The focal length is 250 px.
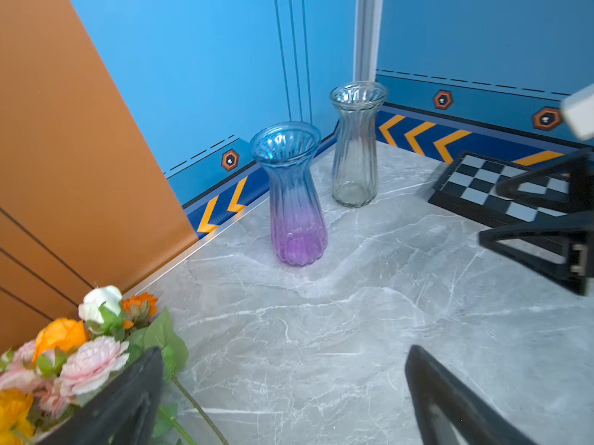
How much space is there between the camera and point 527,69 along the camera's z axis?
0.49m

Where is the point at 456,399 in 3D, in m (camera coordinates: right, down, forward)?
(0.046, 0.048, 0.075)

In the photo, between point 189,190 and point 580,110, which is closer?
point 580,110

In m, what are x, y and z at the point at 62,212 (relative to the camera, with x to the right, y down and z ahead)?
(-0.360, -0.015, 0.364)

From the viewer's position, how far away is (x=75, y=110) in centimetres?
32.5

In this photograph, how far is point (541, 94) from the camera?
500 mm

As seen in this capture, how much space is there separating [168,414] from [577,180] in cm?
53.6

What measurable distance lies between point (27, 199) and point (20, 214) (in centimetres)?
2.3

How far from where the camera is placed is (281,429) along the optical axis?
31.1cm

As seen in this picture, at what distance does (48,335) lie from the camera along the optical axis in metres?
0.32

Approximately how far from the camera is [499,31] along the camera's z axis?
49.3 cm

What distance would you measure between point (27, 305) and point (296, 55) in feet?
2.17

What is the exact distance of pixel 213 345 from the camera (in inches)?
15.21

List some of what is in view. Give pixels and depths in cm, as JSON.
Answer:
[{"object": "blooms", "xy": [92, 362], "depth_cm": 27.2}]

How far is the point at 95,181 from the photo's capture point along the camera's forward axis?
1.239ft

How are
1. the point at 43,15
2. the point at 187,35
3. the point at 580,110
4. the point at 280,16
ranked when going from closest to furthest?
the point at 580,110 → the point at 43,15 → the point at 187,35 → the point at 280,16

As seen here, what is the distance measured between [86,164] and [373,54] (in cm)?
69.4
